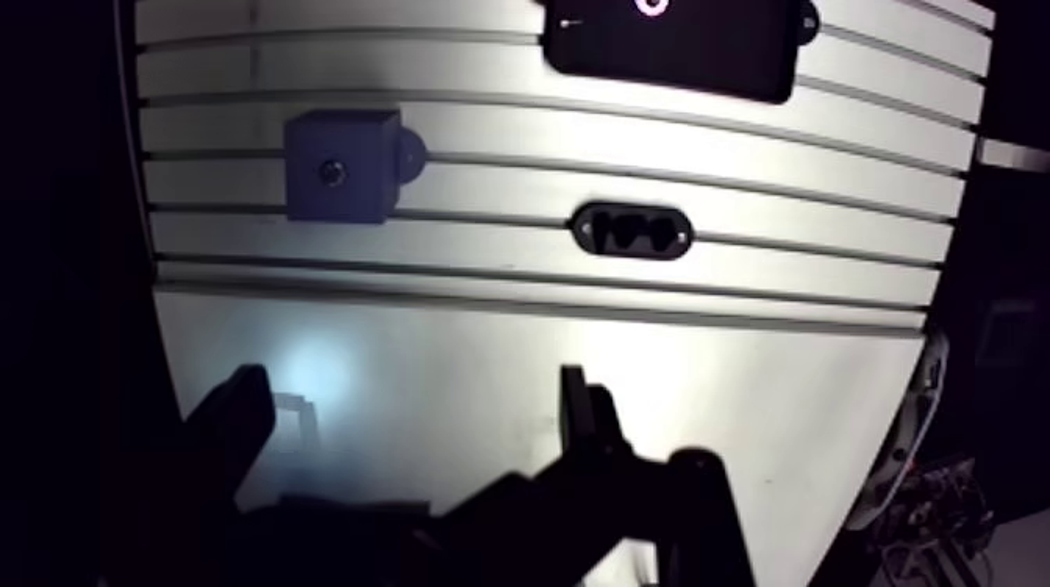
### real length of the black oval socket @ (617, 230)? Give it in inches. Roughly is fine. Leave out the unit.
4

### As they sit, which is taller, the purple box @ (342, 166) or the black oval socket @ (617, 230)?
purple box

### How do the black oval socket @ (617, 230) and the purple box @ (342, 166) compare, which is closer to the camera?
purple box

